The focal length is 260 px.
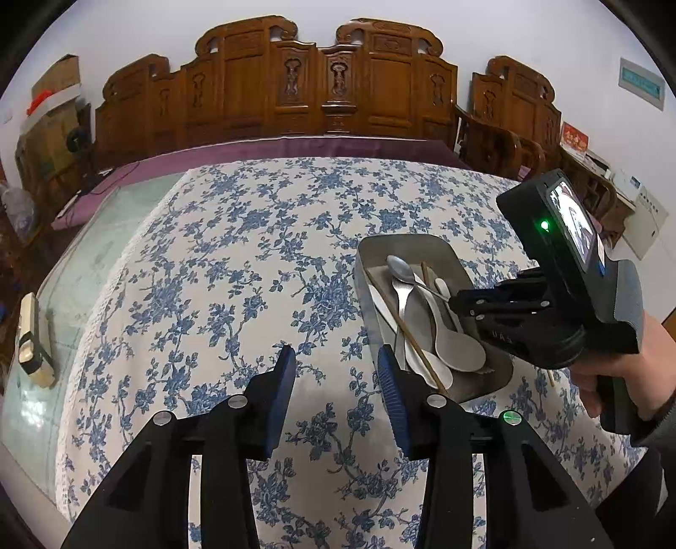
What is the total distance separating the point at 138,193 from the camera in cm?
51.0

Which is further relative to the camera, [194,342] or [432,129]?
[432,129]

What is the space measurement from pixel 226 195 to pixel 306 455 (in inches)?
18.81

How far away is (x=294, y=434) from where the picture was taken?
207 mm

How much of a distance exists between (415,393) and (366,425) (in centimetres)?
16.3

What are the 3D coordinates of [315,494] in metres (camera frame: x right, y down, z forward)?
(-0.019, 0.178, 0.170)

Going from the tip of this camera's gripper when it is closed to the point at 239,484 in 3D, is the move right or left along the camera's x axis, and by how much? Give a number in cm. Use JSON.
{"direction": "left", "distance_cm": 2.3}

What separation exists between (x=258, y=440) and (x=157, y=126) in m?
1.592

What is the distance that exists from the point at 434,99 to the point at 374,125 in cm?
34.9

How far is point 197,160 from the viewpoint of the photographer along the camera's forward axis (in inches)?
35.31

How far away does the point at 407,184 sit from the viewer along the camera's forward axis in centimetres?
52.0

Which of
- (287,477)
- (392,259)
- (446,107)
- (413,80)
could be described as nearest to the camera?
(287,477)

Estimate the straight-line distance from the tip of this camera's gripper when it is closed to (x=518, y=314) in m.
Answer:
0.125

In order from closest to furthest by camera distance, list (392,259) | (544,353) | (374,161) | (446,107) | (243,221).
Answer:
(544,353), (392,259), (243,221), (374,161), (446,107)

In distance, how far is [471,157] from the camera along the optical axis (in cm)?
90.9

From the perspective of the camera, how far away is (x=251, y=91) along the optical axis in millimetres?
930

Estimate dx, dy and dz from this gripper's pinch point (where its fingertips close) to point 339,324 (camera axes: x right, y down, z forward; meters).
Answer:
(0.002, 0.006, 0.157)

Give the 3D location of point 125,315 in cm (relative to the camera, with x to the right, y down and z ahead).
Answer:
(-29.5, 3.9, 27.1)

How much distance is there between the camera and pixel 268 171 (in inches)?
21.22

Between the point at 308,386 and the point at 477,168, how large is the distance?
1060 mm

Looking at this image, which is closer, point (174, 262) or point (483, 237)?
point (174, 262)

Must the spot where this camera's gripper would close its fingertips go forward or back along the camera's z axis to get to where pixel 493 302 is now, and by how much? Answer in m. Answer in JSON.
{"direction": "forward", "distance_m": 0.057}

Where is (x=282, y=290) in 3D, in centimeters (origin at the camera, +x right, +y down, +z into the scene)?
(-6.7, 0.3, 31.6)

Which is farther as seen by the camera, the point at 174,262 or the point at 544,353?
the point at 174,262

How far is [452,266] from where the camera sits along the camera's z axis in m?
0.305

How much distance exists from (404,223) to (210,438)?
1.376 ft

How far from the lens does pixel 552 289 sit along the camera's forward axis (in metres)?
0.108
